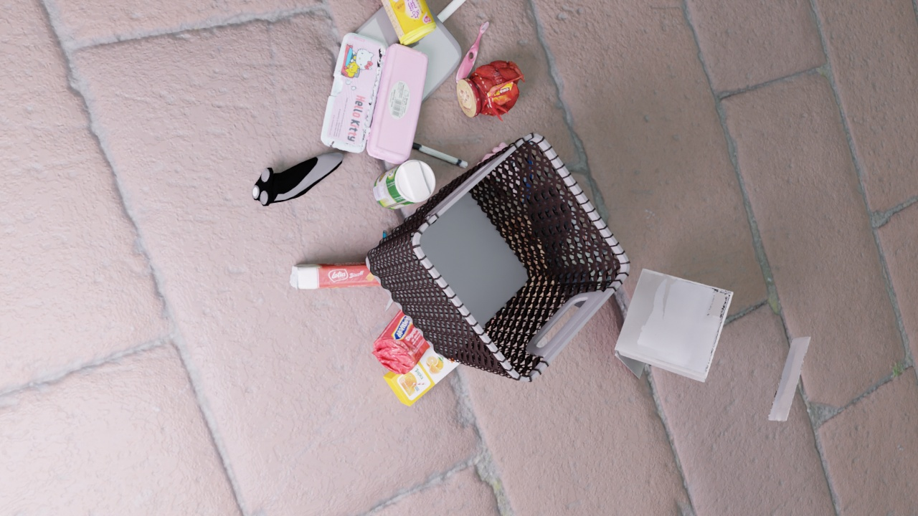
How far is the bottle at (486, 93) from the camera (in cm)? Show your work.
Edge pixels: (456, 90), (519, 90)
True size ~ 11.3 cm
Size in the image = 519 - 456 = 63 px
Focal length ~ 660 px
Distance from the camera = focal length * true size / size in the image = 660 * 11.3 / 63 = 118.4 cm
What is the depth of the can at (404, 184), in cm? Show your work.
Edge pixels: (374, 184), (435, 184)
True size ~ 10.1 cm
Size in the image = 435 - 374 = 61 px
Distance from the camera = focal length * true size / size in the image = 660 * 10.1 / 61 = 109.3 cm
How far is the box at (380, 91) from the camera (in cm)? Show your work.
Edge pixels: (397, 43), (370, 156)
True size ~ 19.3 cm
Size in the image = sqrt((397 - 370)**2 + (156 - 43)**2) = 116 px
Distance from the camera = focal length * true size / size in the image = 660 * 19.3 / 116 = 109.8 cm
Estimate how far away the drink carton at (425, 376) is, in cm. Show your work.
Edge pixels: (399, 400), (448, 359)
True size ~ 11.0 cm
Size in the image = sqrt((448 - 399)**2 + (400 - 359)**2) = 64 px
Distance from the camera = focal length * true size / size in the image = 660 * 11.0 / 64 = 113.4 cm
